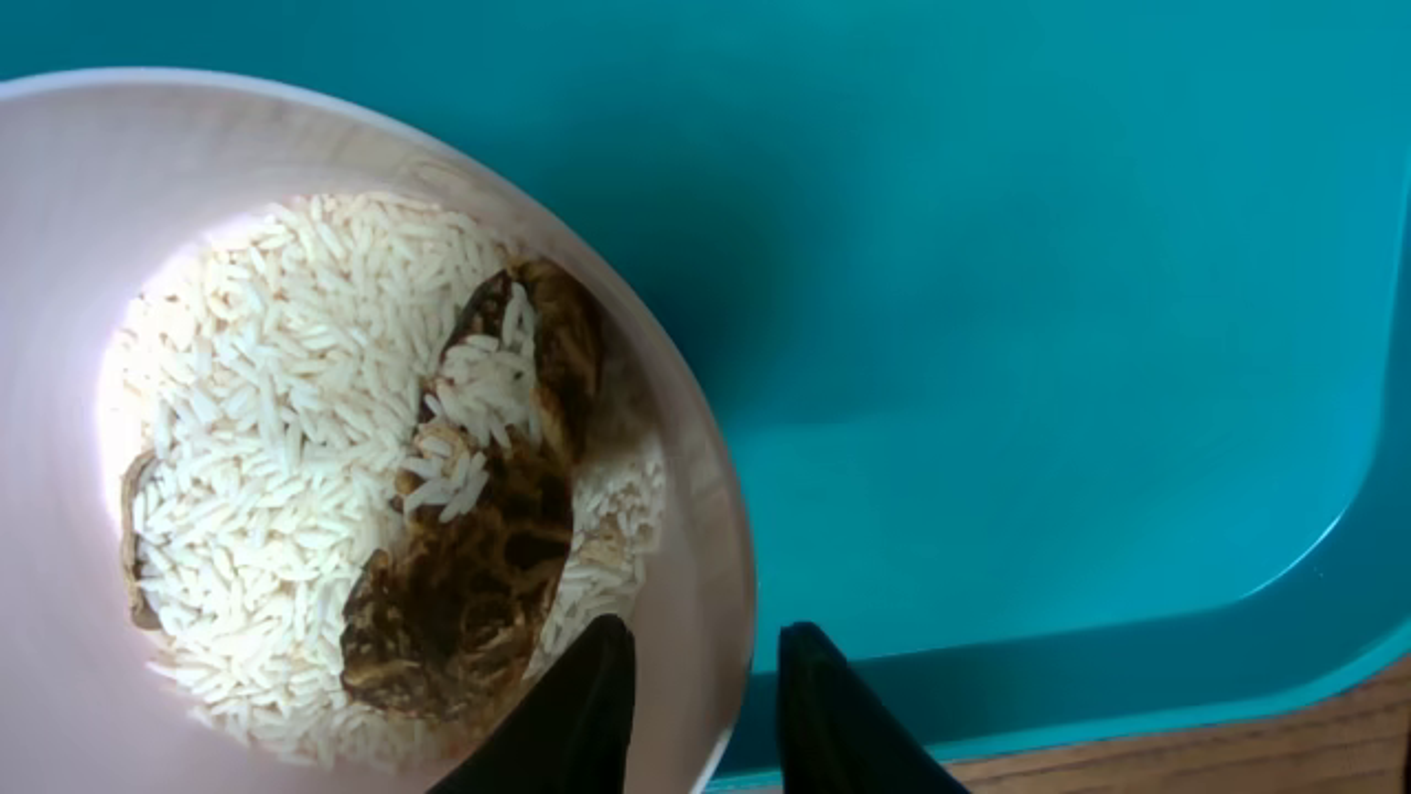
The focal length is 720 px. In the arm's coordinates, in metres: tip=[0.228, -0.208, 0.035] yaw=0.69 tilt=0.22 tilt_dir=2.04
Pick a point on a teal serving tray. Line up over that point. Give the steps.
Teal serving tray: at (993, 331)
Going straight down, the gripper lands at: (691, 526)
Gap right in the picture ≈ 0.053 m
Gap up in the picture ≈ 0.038 m
Picture right, in the arm's axes = (cos(yaw), sin(yaw)) = (cos(0.69), sin(0.69)) = (0.771, 0.637)
Picture up, in the arm's axes = (-sin(yaw), cos(yaw)) = (-0.637, 0.771)
Move = gap right × picture right + gap up × picture up = 0.053 × (0.771, 0.637) + 0.038 × (-0.637, 0.771) = (0.017, 0.063) m
Goal = tip + move = (0.228, -0.208) + (0.017, 0.063) = (0.245, -0.145) m
Distance to move = √(0.017² + 0.063²) = 0.065 m
Already lined up (within 0.02 m)? 0.065 ≥ 0.02, so no
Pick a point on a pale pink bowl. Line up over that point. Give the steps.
Pale pink bowl: at (67, 398)
Going straight down, the gripper lands at: (691, 526)
Gap right in the picture ≈ -0.096 m
Gap up in the picture ≈ 0.030 m
Picture right, in the arm's axes = (cos(yaw), sin(yaw)) = (cos(0.69), sin(0.69)) = (0.771, 0.637)
Picture up, in the arm's axes = (-sin(yaw), cos(yaw)) = (-0.637, 0.771)
Move = gap right × picture right + gap up × picture up = -0.096 × (0.771, 0.637) + 0.030 × (-0.637, 0.771) = (-0.093, -0.038) m
Goal = tip + move = (0.228, -0.208) + (-0.093, -0.038) = (0.135, -0.246) m
Distance to move = √((-0.093)² + (-0.038)²) = 0.100 m
Already lined up (within 0.02 m)? 0.100 ≥ 0.02, so no
